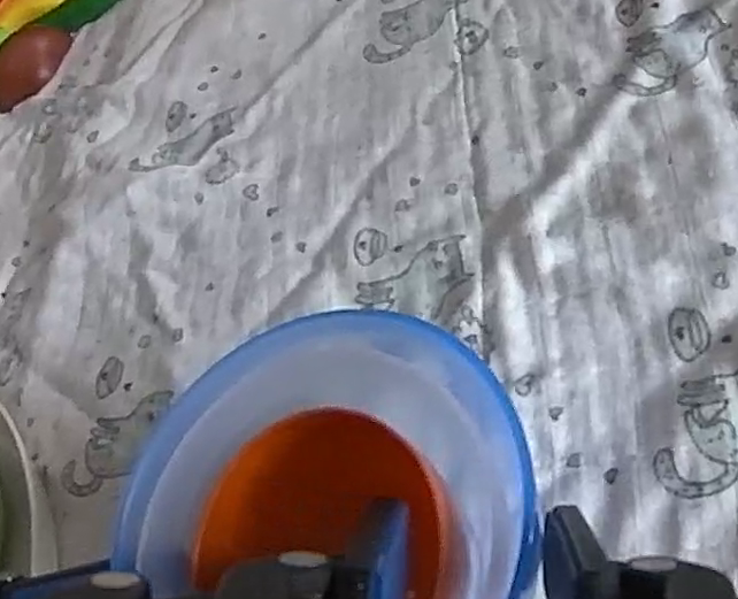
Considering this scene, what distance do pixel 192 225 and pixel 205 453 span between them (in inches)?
5.87

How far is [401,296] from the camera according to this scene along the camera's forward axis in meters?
0.25

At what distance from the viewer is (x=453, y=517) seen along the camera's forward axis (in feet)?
0.48

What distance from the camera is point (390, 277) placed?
25.7 cm

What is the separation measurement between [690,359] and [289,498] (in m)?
0.10

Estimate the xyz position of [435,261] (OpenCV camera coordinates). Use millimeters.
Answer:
(19, -11, 252)

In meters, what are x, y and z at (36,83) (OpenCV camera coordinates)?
(-0.183, -0.117, 0.431)

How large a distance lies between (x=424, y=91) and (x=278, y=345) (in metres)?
0.15

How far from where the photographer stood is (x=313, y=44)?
342mm

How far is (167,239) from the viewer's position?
31.1 cm

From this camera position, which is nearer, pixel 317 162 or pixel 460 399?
pixel 460 399

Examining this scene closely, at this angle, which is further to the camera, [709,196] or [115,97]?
[115,97]

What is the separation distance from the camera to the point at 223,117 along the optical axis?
339mm

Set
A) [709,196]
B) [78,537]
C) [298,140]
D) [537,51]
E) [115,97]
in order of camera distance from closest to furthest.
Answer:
[709,196]
[78,537]
[537,51]
[298,140]
[115,97]

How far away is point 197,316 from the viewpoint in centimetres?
28.3

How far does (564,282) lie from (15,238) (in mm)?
256

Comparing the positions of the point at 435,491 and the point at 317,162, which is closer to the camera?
the point at 435,491

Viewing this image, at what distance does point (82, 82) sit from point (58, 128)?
0.03m

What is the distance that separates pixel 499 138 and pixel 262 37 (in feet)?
0.46

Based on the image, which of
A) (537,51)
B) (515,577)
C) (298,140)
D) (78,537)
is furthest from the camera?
(298,140)

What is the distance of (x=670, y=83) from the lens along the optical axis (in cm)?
25.2

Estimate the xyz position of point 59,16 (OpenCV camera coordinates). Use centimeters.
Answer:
(-18.1, -16.0, 44.9)

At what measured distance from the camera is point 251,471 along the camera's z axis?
171 millimetres
